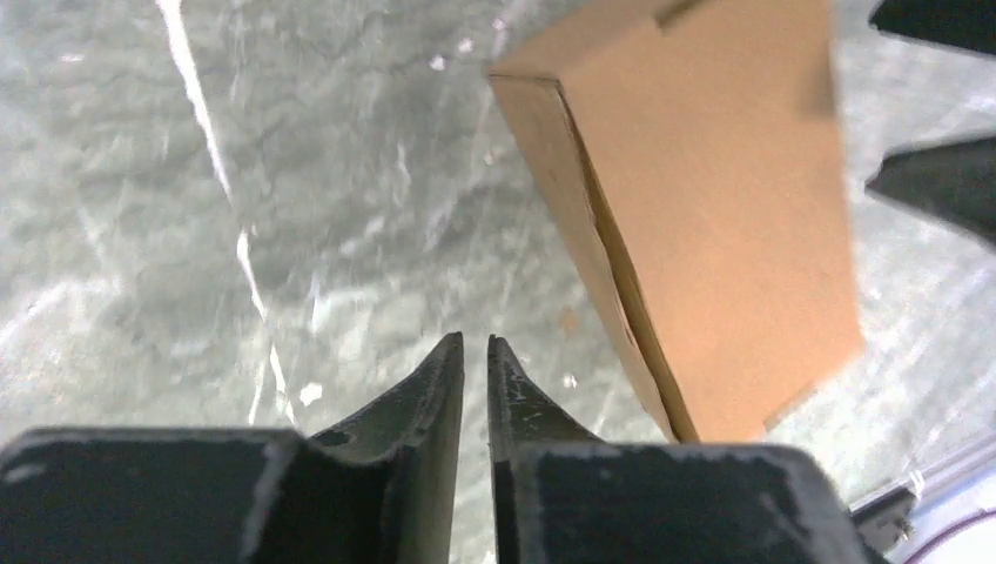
how far do I still have to push forward to be even with the cardboard located at 665,96
Measure in centimeters. Round it.
Answer:
About 5 cm.
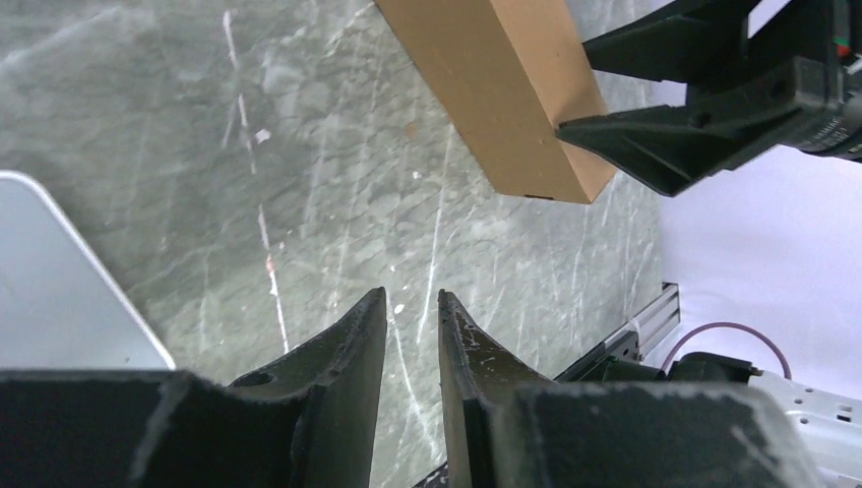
how far do I still have to push forward to be even with the cardboard located at 495,50
Measure in centimeters. Round it.
Answer:
About 16 cm.
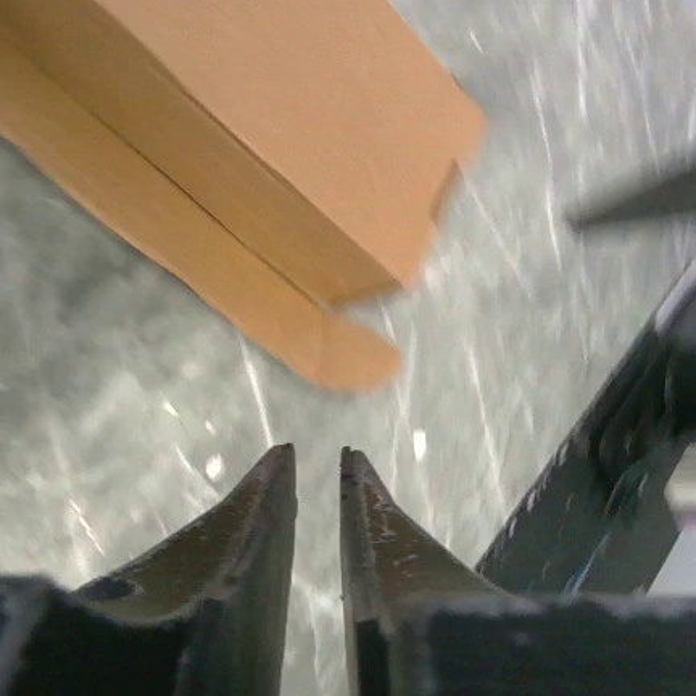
how far do I still have to push forward to be even with the cardboard located at 326,347
Measure in centimeters. Round it.
Answer:
About 12 cm.
